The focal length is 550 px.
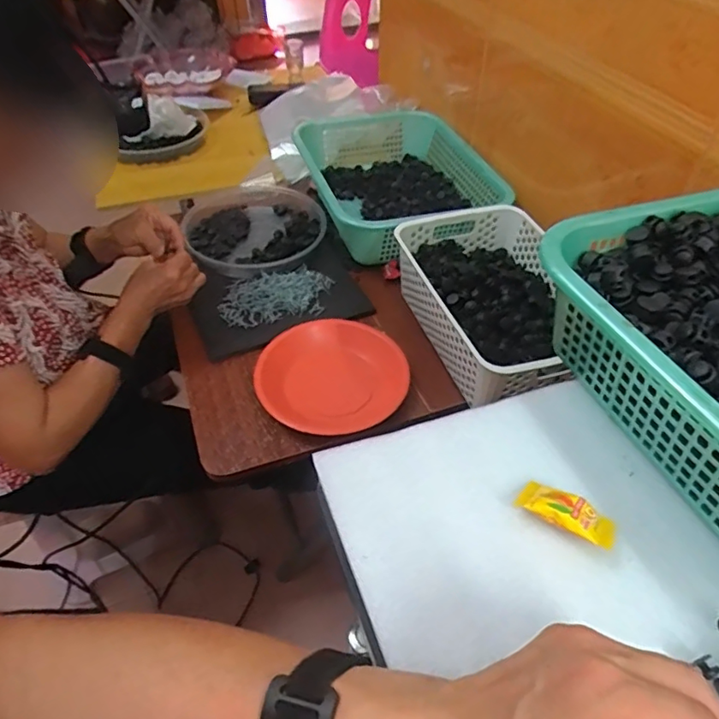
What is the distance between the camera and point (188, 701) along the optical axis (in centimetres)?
27.3

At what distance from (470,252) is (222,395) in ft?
1.448

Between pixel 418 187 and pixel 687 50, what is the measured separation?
52.3 centimetres

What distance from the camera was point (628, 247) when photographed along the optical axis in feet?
1.484

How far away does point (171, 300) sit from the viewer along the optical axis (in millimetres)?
751

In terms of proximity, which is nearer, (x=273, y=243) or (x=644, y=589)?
(x=644, y=589)

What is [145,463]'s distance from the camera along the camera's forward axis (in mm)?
867

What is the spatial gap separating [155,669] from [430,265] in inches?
24.28

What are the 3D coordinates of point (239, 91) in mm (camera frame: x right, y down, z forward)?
(-311, -694, 1431)

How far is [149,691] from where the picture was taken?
0.911 ft

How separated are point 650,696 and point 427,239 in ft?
2.334

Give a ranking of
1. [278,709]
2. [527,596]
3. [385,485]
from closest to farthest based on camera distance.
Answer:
1. [278,709]
2. [527,596]
3. [385,485]

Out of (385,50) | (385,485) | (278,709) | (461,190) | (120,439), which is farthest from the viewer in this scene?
(385,50)

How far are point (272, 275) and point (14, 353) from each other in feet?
1.231

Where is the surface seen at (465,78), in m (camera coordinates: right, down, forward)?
(0.234, -0.623, 1.225)

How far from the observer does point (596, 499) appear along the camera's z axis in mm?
376

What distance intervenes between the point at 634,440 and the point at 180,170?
3.523 feet

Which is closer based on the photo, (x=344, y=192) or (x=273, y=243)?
(x=273, y=243)

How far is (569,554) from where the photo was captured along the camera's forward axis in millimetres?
349

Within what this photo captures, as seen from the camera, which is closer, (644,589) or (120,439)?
(644,589)

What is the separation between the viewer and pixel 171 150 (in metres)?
1.192

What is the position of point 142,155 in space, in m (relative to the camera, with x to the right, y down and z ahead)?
(-0.454, -0.427, 1.156)

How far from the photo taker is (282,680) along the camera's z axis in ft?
0.894
